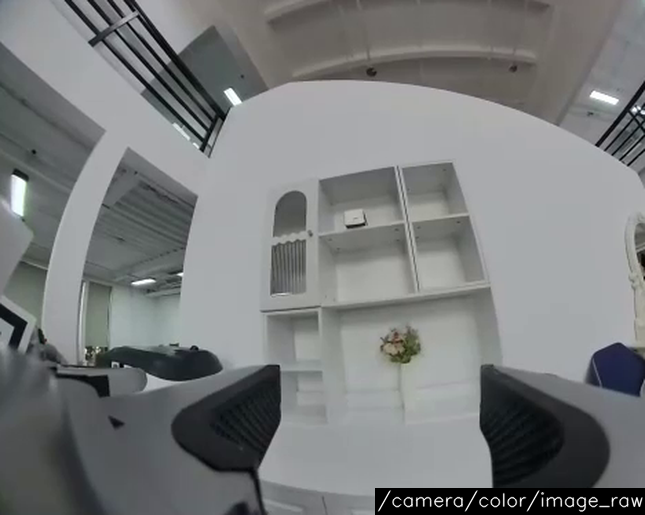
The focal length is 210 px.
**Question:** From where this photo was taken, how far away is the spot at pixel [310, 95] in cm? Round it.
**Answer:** The spot at pixel [310, 95] sits 179 cm from the camera.

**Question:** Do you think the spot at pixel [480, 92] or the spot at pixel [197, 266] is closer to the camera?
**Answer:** Looking at the spot at pixel [480, 92] and the spot at pixel [197, 266], the camera sits closer to the spot at pixel [197, 266].

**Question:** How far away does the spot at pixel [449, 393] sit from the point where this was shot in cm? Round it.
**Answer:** The spot at pixel [449, 393] lies at roughly 73 cm from the camera.

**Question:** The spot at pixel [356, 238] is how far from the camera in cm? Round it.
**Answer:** From the lens, the spot at pixel [356, 238] is about 98 cm away.

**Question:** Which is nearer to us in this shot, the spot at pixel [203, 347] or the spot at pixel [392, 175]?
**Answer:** Comparing the spot at pixel [203, 347] with the spot at pixel [392, 175], the nearer to the camera is the spot at pixel [392, 175].

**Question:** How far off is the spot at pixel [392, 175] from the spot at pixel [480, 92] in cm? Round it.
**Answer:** The vector from the spot at pixel [480, 92] to the spot at pixel [392, 175] has a length of 488 cm.

